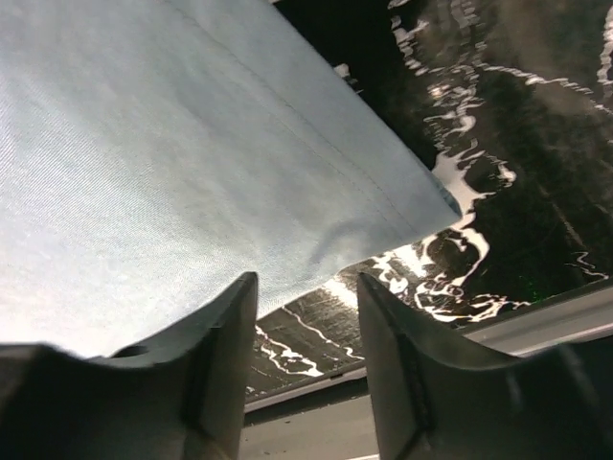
Point (215, 19) or point (127, 392): which one is farther away from the camera? -> point (215, 19)
Which sits further from the lens, point (274, 402) or point (267, 60)? -> point (274, 402)
Out of point (266, 306) and point (389, 161), which one is the farther away? -> point (266, 306)
Distance of point (459, 303) from the lens (meters)? Digits only. -> 0.185
Distance from point (267, 60) to point (127, 392) (meters)? Digits only. -> 0.091
What is the Euclidean distance between point (459, 303) and point (389, 161) (meters)? Digits only. -> 0.095
